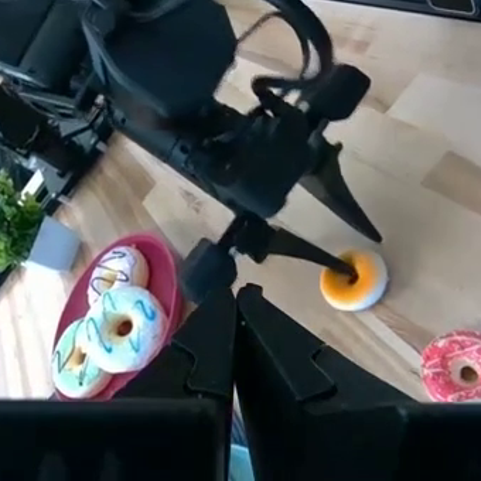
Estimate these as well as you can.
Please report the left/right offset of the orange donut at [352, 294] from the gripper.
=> Measured sideways from the fingers, the position of the orange donut at [352, 294] is 3.9 inches right.
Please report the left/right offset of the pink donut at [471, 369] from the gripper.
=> Measured sideways from the fingers, the position of the pink donut at [471, 369] is 5.7 inches right.
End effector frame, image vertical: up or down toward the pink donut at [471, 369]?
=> To point straight at the pink donut at [471, 369], the robot's hand shifts in its camera picture down.
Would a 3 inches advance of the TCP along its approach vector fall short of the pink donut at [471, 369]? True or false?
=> true
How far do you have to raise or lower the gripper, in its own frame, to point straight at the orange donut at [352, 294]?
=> In the gripper's frame, the vertical correction needed to align with the orange donut at [352, 294] is 3.9 inches down.
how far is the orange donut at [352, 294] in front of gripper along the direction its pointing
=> In the pointing direction, the distance still to close between the jaws and the orange donut at [352, 294] is 7.6 inches.
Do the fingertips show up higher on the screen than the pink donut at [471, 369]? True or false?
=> True.
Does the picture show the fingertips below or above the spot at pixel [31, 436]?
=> The fingertips appear above the spot at pixel [31, 436] in the picture.
